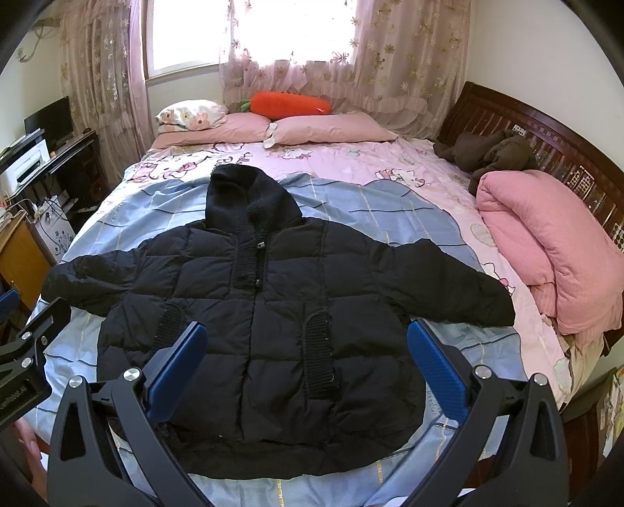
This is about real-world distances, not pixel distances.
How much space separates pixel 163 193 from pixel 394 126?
4.810ft

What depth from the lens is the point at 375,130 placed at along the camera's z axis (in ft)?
3.943

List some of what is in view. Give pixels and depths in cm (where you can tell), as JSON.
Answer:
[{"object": "orange carrot plush", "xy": [289, 105], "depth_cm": 121.7}, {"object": "folded pink quilt", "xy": [554, 242]}]

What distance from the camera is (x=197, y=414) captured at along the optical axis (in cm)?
26.4

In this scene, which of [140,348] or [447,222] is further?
[447,222]

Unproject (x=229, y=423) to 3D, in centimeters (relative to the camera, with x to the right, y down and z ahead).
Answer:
(-11.1, 23.7, 26.1)

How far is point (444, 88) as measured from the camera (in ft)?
3.913

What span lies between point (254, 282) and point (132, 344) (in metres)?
0.281

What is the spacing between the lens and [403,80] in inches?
47.07

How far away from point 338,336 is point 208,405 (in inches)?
9.37

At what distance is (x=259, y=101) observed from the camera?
1.200m

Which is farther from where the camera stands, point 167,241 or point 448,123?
point 448,123

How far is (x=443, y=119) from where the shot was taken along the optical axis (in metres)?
1.367

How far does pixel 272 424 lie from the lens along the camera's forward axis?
0.878ft

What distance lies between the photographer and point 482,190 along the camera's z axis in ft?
2.418

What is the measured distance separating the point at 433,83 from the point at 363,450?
6.256ft

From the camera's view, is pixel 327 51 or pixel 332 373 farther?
pixel 327 51

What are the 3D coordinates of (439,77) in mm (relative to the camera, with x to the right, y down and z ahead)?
(917, -1233, 1141)
